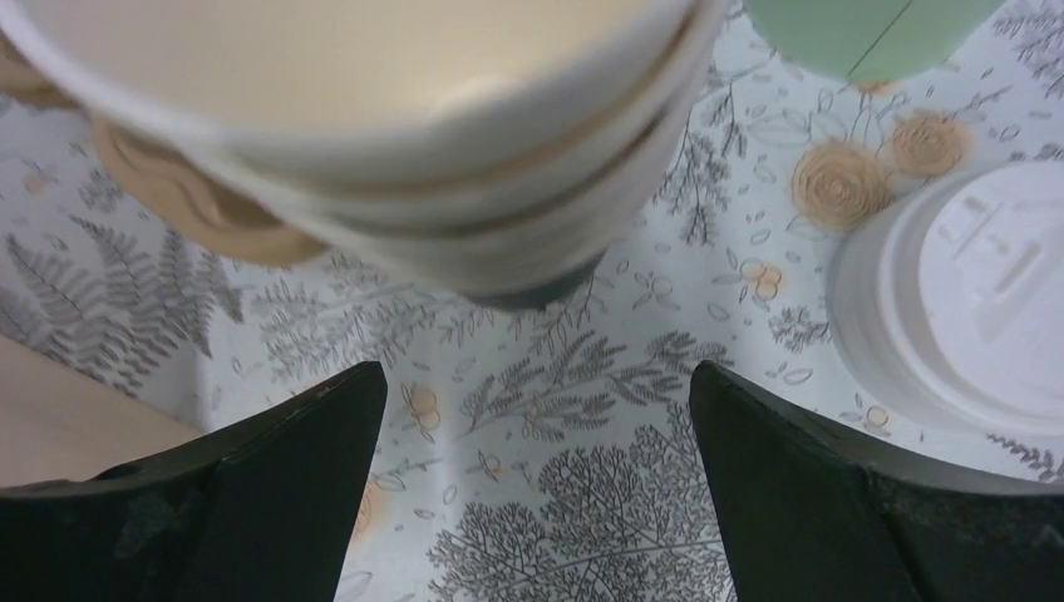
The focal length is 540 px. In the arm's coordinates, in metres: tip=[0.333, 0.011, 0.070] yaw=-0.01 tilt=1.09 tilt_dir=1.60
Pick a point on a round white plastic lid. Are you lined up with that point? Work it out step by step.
Round white plastic lid: at (991, 253)
Spot straight below the gripper: (548, 388)
Gap right in the image ≈ 0.140 m
Gap up in the image ≈ 0.036 m
Image right, in the arm's axes = (cos(yaw), sin(yaw)) = (cos(-0.01), sin(-0.01)) = (1.000, -0.010)
Image up, in the arm's axes = (-sin(yaw), cos(yaw)) = (0.010, 1.000)
Move = gap right · image right + gap up · image up = 0.140 · (1.000, -0.010) + 0.036 · (0.010, 1.000) = (0.140, 0.035) m
Goal = tip + move = (0.333, 0.011) + (0.140, 0.035) = (0.473, 0.046) m
Length of the move = √(0.140² + 0.035²) = 0.144 m
Lined up (within 0.02 m)? 0.144 ≥ 0.02, so no
